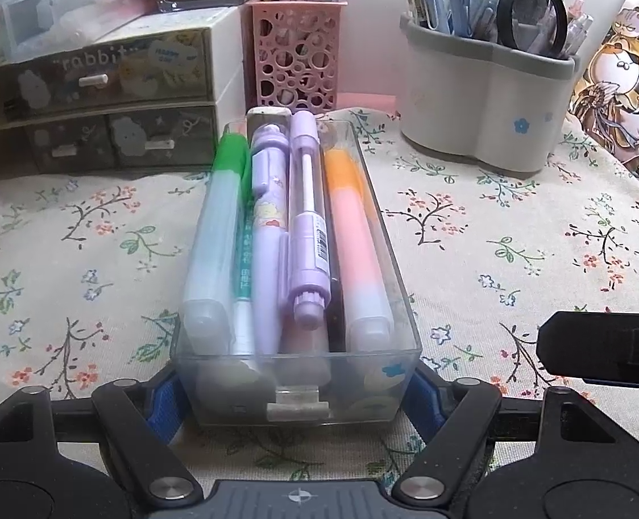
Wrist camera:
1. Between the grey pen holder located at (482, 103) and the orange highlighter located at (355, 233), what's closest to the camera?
The orange highlighter.
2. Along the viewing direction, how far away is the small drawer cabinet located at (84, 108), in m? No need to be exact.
0.23 m.
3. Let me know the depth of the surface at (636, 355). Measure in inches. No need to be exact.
3 in.
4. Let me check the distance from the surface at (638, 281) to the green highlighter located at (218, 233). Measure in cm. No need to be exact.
23 cm.
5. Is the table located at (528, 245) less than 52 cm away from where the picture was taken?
Yes.
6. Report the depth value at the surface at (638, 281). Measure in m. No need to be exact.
0.20 m.
